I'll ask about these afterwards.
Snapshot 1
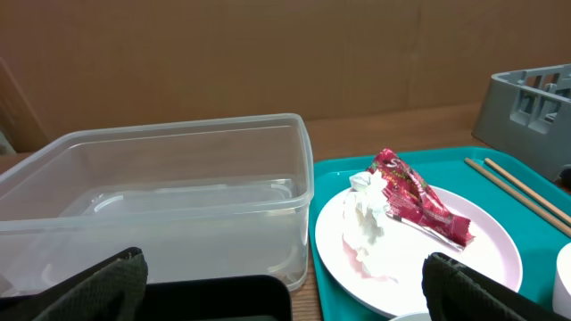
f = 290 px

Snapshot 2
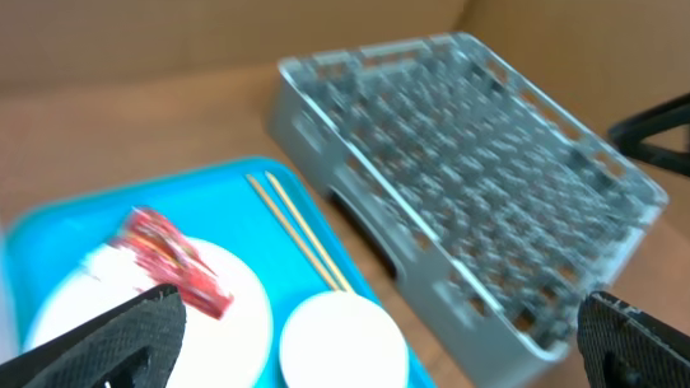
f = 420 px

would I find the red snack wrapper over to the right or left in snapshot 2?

left

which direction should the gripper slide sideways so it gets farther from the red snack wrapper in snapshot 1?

left

